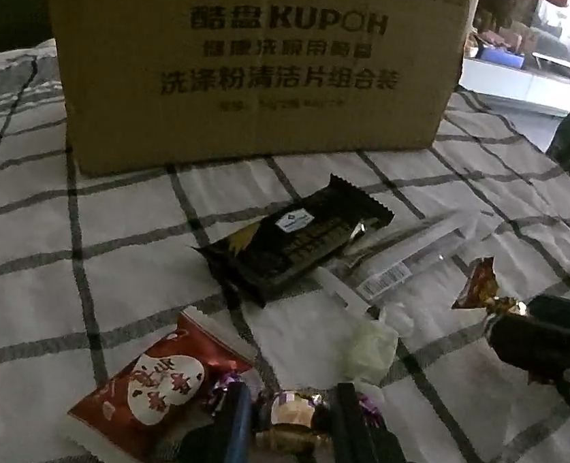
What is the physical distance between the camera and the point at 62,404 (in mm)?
123

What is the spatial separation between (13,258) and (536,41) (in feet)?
9.322

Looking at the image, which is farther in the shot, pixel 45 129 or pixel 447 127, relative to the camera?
pixel 447 127

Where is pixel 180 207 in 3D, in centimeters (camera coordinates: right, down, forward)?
(-5.3, -1.3, 21.0)

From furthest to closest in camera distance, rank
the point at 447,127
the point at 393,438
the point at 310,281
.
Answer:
the point at 447,127
the point at 310,281
the point at 393,438

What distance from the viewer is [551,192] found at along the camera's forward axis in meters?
0.266

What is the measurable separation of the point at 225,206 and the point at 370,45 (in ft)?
0.389

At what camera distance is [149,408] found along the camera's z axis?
11.0 centimetres

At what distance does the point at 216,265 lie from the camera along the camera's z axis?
0.169m

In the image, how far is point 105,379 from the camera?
13.3 centimetres

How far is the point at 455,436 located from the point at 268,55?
0.193 metres

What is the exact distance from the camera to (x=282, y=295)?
17.1 centimetres

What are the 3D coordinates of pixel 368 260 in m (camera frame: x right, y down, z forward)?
(0.035, 0.012, 0.172)

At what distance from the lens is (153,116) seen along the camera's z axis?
210mm

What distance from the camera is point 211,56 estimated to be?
0.196 metres

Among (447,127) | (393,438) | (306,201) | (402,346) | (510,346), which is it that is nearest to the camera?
(393,438)

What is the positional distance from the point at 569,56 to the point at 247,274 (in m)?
3.422

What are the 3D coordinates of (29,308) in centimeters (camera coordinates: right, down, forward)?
(-10.9, 2.9, 15.3)

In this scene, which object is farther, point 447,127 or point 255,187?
point 447,127

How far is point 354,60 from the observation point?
0.217 m

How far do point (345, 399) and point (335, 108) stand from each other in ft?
0.583

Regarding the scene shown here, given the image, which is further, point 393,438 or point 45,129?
point 45,129

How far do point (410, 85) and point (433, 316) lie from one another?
0.143m
